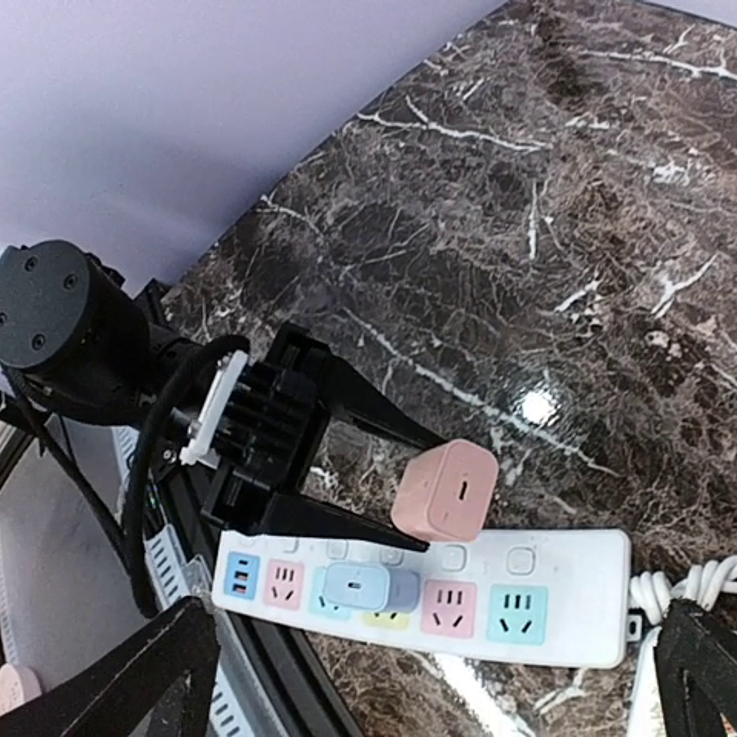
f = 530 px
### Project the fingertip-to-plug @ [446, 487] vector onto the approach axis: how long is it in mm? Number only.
110

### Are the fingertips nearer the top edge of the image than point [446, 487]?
no

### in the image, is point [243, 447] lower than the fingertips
no

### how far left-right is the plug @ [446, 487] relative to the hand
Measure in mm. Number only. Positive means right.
3

